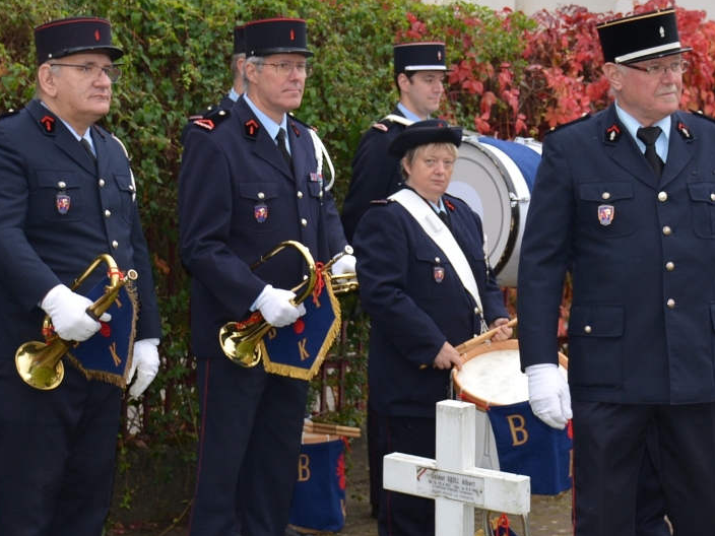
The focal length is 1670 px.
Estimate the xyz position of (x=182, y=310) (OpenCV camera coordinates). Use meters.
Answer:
(-0.82, 0.20, 7.81)

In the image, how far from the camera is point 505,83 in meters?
9.73

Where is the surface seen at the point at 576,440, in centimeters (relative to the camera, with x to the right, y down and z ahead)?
(68, 53, 520)

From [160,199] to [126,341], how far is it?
2226 mm

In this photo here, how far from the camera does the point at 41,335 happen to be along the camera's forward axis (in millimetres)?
5359

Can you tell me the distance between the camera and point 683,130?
17.2 feet

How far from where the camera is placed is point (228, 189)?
6062mm

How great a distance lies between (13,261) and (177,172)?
2639 millimetres

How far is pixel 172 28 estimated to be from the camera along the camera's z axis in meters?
7.58

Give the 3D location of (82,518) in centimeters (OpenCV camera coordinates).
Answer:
(-92, 84, 558)

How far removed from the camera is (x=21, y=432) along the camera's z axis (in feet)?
17.5

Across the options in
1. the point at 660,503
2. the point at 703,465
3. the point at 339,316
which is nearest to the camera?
the point at 703,465

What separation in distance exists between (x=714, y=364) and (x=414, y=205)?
2066mm

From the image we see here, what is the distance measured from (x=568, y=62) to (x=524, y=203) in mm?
2594

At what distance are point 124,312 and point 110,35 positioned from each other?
92 centimetres

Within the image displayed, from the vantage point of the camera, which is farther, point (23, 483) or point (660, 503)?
point (660, 503)

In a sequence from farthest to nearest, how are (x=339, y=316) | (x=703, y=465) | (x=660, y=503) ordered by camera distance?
(x=660, y=503), (x=339, y=316), (x=703, y=465)

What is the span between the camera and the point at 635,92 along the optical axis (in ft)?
17.0

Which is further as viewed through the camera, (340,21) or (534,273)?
(340,21)

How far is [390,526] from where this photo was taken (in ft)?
22.7

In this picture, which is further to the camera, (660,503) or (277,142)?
(660,503)

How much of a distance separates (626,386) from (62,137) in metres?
2.01

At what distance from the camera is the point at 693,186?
517 centimetres
